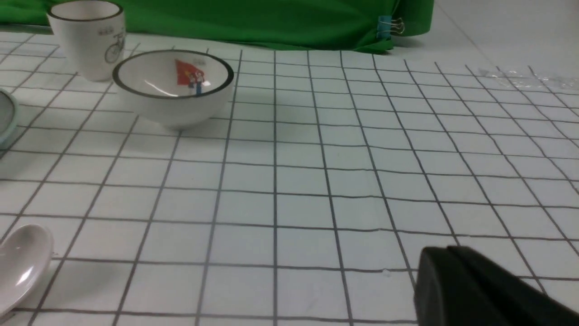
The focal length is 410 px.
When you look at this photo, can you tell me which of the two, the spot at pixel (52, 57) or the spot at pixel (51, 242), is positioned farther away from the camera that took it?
The spot at pixel (52, 57)
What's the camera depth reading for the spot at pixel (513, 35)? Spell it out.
Seventy-eight centimetres
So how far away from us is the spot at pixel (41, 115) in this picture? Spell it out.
Forty-two centimetres
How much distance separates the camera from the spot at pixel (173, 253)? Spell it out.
Thirty centimetres
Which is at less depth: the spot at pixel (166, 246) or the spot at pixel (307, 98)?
The spot at pixel (166, 246)
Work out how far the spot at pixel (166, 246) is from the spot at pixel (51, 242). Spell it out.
Seven centimetres
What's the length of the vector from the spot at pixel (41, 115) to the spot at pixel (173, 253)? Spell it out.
Twenty-four centimetres
